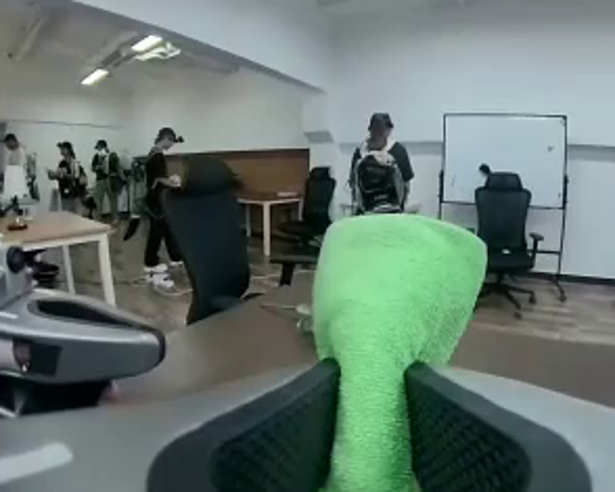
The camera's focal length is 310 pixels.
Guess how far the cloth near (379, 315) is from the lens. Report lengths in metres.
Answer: Somewhere near 0.105 m.
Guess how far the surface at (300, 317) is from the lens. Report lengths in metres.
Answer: Somewhere near 0.656 m.
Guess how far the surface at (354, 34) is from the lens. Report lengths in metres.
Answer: Somewhere near 3.314 m.
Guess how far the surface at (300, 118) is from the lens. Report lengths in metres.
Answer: Somewhere near 4.119 m.
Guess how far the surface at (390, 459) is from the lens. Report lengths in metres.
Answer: Somewhere near 0.098 m.
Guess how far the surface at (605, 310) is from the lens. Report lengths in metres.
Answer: Somewhere near 1.878 m.
